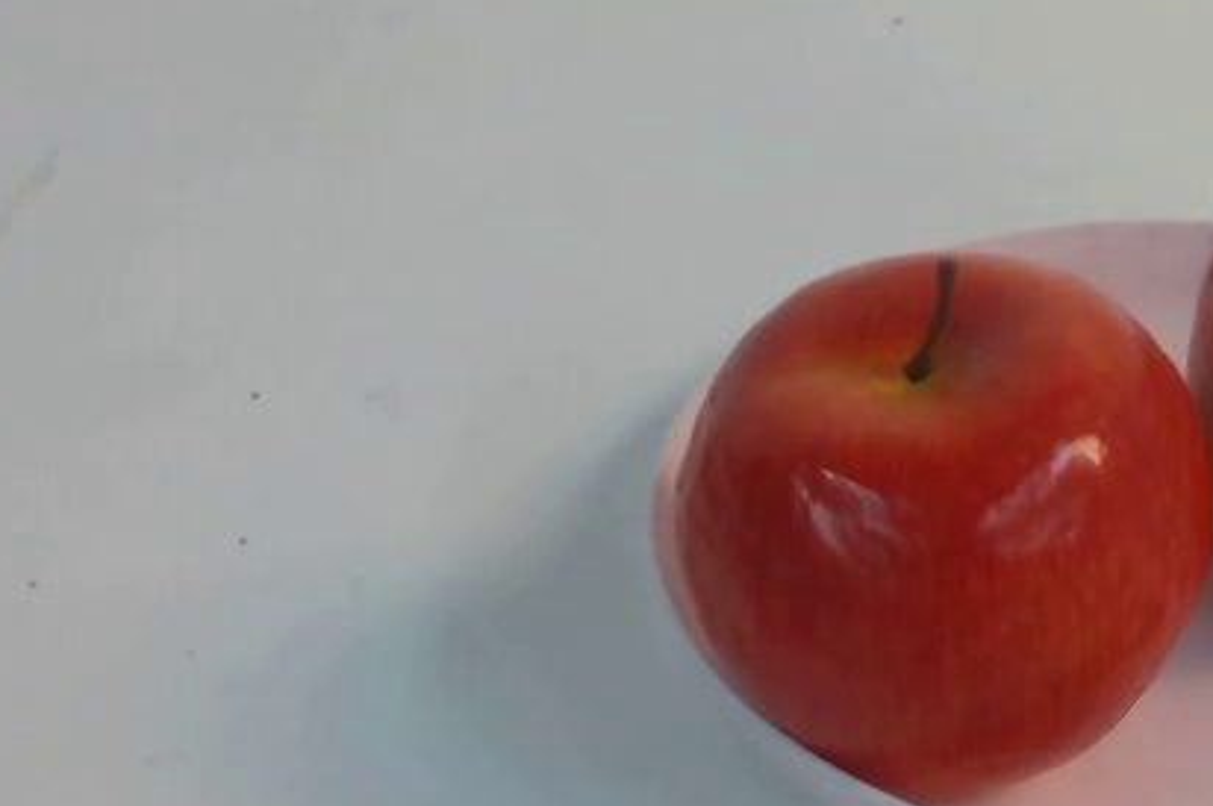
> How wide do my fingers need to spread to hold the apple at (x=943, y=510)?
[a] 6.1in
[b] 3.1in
b
